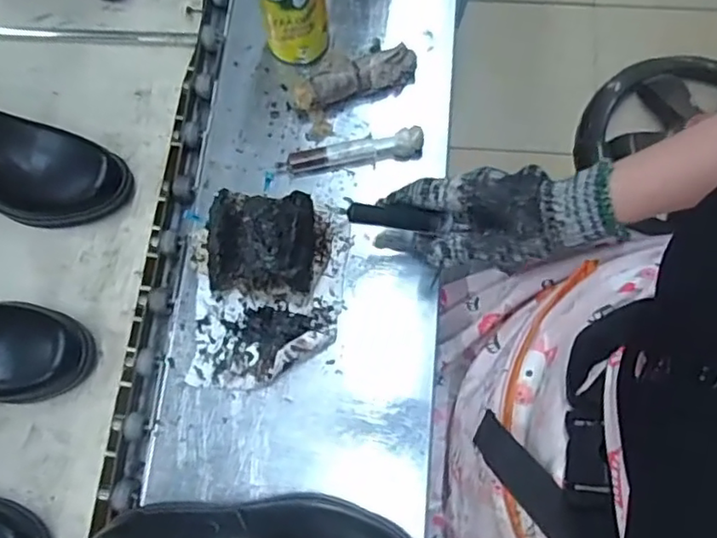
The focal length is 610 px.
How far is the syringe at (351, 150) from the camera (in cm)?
56.3
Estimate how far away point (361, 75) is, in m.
0.564
